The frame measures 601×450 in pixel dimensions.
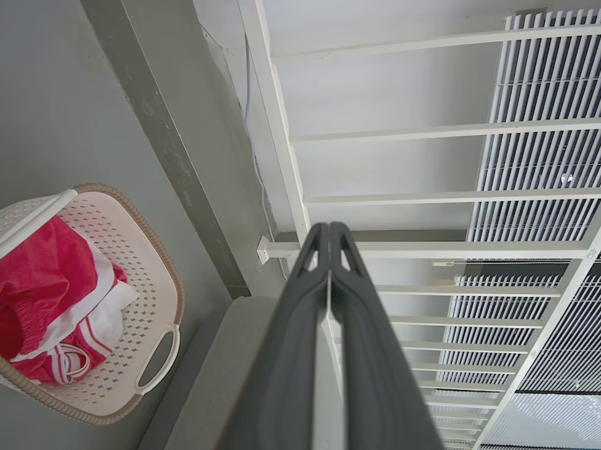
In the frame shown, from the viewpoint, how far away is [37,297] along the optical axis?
0.361 m

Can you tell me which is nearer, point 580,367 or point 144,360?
point 144,360

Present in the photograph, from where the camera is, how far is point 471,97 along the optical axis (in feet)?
2.655

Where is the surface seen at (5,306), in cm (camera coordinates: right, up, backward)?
(-33.2, -9.2, -34.5)

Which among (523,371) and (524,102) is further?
(523,371)

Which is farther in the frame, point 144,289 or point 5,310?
point 144,289

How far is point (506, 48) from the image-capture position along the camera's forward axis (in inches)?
24.25

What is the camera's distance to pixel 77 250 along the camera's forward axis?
407 mm

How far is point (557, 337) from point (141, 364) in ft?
4.973

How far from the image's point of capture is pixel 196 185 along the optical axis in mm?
701

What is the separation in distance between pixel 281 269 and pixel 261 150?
0.486m

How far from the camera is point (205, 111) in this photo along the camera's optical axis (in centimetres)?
71.9

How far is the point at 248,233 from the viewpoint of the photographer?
93.6 centimetres

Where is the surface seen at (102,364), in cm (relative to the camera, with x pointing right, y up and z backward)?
(-29.8, -21.0, -46.9)

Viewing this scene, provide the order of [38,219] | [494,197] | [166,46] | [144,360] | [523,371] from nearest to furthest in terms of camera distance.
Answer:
[38,219]
[144,360]
[166,46]
[494,197]
[523,371]

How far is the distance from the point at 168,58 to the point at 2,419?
624 millimetres

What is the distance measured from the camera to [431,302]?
1172mm

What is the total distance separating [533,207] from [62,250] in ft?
3.426

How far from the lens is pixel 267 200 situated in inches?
43.02

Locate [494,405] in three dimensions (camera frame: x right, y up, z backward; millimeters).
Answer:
(846, -797, -1279)

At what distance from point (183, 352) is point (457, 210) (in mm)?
923

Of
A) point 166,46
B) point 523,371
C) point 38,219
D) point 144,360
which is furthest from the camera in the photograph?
point 523,371

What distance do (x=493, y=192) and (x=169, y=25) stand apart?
829mm
